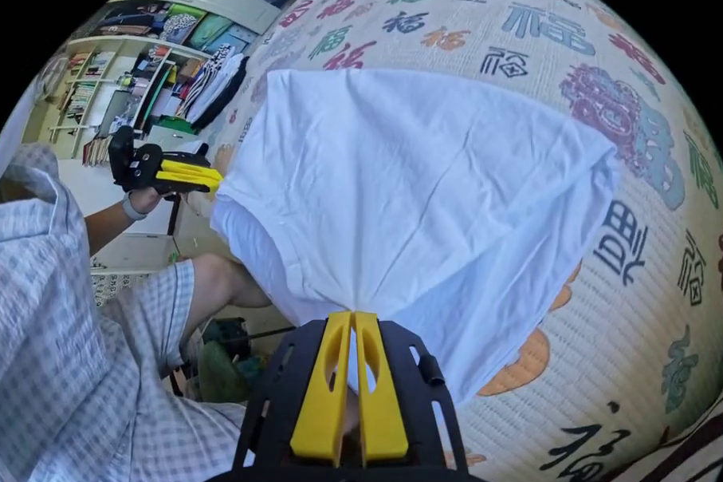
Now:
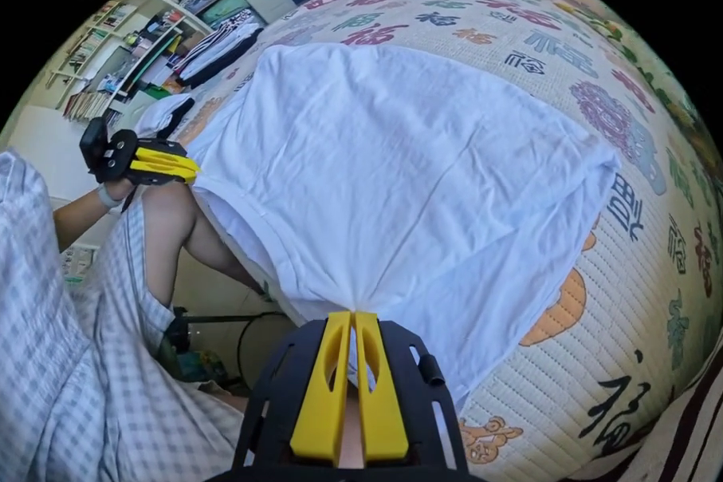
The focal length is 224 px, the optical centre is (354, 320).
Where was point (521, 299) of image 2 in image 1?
[477, 363]
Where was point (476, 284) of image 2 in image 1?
[439, 350]
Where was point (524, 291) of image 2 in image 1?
[480, 357]
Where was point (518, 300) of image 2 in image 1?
[474, 364]
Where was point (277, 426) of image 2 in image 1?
on the gripper
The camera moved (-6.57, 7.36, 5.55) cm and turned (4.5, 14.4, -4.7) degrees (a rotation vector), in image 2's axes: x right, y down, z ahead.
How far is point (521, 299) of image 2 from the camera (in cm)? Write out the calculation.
In image 1: (477, 363)
Lens distortion: too large to triangulate
Estimated depth: about 13.6 cm
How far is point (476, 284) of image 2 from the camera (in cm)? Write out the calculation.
In image 1: (439, 350)
Lens distortion: too large to triangulate
Estimated depth: about 14.9 cm
